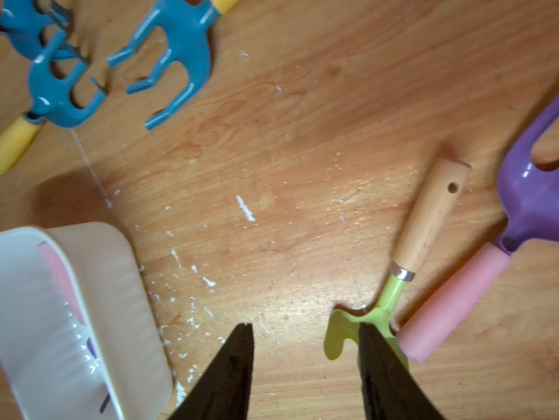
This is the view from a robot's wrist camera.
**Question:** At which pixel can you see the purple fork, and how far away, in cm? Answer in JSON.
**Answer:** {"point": [548, 203], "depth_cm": 16.0}

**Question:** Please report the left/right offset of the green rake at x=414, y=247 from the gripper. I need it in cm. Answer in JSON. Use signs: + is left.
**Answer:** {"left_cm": -7.4}

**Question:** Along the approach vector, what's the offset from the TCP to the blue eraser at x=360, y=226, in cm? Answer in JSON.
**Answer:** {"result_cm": null}

